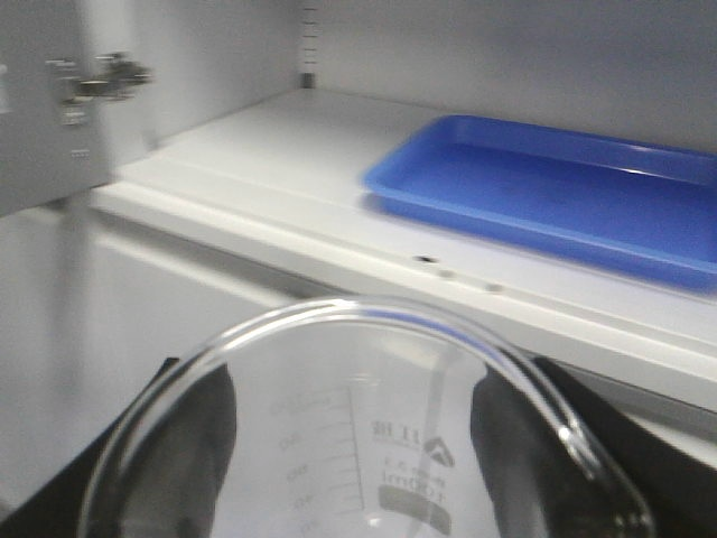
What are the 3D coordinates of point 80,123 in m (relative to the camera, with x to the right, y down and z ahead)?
(-0.237, -0.108, 0.476)

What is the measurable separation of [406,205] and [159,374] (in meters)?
0.427

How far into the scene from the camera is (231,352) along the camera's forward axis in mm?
109

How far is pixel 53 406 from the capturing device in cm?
80.1

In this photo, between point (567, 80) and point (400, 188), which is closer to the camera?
point (400, 188)

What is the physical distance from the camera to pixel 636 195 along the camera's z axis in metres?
0.572

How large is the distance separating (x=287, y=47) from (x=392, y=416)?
782 millimetres

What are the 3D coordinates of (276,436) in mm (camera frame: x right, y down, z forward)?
(-18, 43, 127)

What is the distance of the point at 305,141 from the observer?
718 mm

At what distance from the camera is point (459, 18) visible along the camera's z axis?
763 millimetres

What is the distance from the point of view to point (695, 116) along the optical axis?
0.666 metres

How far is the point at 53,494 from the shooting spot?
74 mm

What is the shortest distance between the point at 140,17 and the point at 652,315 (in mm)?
556

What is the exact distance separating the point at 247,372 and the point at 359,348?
2.4 centimetres

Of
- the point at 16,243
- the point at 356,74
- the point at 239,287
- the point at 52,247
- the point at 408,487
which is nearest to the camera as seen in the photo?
the point at 408,487

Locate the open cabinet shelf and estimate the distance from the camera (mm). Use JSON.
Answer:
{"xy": [259, 147], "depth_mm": 684}

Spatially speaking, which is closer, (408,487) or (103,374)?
(408,487)

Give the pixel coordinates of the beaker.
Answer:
(406, 462)

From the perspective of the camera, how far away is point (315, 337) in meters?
0.116
